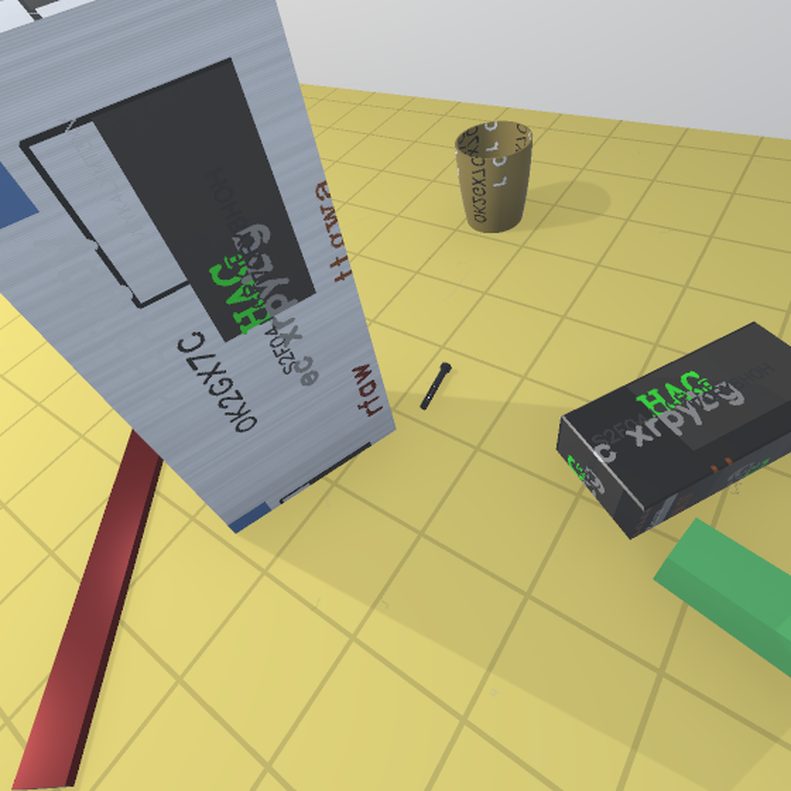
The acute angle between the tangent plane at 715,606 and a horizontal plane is 90°.
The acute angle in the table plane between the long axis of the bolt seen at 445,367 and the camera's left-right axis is 63°.
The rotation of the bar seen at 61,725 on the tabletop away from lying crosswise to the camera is 87°.
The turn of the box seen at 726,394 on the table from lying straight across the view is 24°.
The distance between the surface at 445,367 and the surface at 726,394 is 13.1 centimetres.
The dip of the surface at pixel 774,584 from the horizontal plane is 0°.
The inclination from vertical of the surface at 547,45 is 0°.
